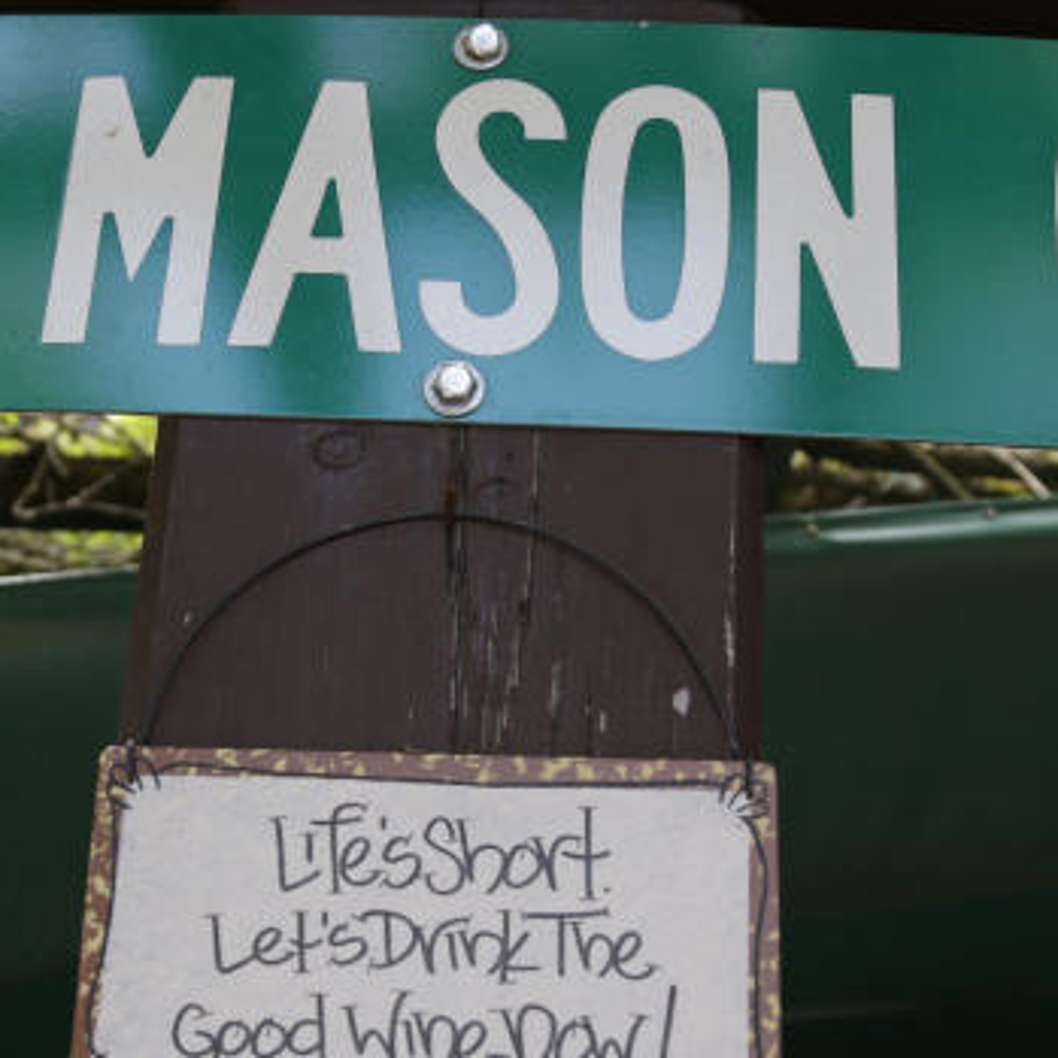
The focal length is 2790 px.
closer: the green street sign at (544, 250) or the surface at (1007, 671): the green street sign at (544, 250)
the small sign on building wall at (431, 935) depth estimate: 97.7 cm
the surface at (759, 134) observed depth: 110.5 cm
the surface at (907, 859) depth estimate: 152.8 cm
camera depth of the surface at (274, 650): 104.6 cm
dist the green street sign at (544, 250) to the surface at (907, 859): 55.8 cm
